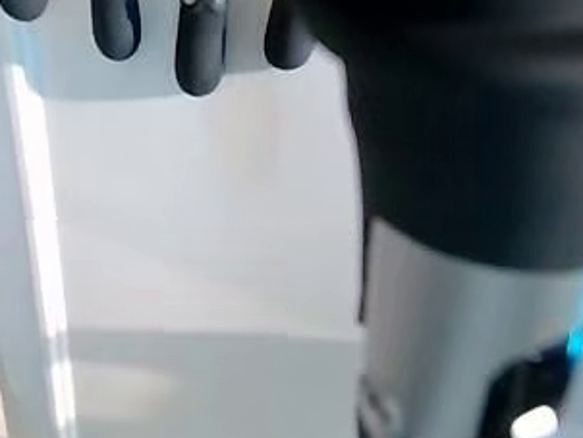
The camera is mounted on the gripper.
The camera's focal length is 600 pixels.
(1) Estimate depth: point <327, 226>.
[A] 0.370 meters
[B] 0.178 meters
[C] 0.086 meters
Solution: [B] 0.178 meters
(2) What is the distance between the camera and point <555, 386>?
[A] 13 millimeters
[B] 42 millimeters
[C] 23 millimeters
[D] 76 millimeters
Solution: [D] 76 millimeters
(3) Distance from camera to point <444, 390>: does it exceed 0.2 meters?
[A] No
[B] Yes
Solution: [A] No
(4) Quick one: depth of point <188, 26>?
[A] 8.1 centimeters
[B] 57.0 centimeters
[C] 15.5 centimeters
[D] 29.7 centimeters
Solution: [C] 15.5 centimeters
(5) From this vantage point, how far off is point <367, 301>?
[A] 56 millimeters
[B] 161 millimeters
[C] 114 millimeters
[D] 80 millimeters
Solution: [D] 80 millimeters
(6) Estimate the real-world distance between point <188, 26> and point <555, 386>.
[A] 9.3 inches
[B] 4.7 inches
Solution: [B] 4.7 inches
